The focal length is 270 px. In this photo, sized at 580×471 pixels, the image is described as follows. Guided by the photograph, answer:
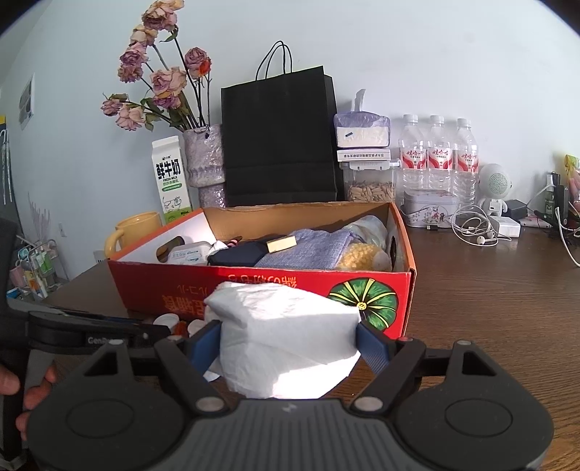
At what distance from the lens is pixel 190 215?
42.9cm

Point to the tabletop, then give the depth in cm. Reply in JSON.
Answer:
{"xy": [489, 290], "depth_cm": 25.7}

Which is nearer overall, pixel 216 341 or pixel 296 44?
pixel 216 341

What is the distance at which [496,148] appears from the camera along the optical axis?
1.476ft

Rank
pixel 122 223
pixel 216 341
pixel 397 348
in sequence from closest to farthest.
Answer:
pixel 397 348, pixel 216 341, pixel 122 223

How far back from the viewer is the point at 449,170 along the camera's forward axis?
481 mm

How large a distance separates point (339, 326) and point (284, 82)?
526 mm

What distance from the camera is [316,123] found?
0.475 meters

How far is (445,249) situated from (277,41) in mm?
610

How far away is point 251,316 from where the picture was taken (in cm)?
12.6

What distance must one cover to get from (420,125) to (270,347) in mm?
576

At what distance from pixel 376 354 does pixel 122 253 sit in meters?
0.315

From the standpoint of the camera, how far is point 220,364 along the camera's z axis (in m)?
0.125

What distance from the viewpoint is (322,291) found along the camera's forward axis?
7.94 inches

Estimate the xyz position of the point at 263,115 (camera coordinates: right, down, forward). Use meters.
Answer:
(-0.058, -0.311, 0.512)

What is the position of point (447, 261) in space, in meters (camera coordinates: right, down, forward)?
(0.222, -0.001, 0.337)

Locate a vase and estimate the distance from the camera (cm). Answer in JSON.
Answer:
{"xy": [203, 159], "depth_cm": 57.9}

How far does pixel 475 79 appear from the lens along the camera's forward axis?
0.398m

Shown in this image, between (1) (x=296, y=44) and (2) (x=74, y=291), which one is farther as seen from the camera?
(1) (x=296, y=44)
